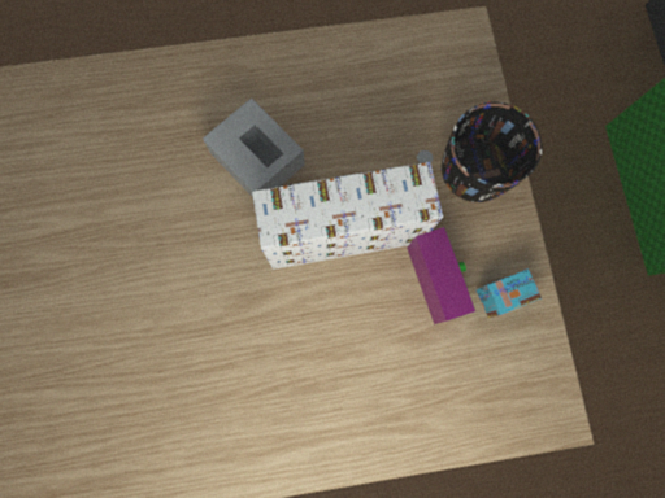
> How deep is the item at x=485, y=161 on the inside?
9 centimetres
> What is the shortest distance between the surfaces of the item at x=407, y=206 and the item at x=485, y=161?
5 centimetres
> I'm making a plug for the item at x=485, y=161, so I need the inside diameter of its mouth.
11 centimetres
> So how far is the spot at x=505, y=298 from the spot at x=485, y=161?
22 centimetres
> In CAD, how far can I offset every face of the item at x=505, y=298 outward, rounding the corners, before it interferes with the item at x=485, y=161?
11 centimetres
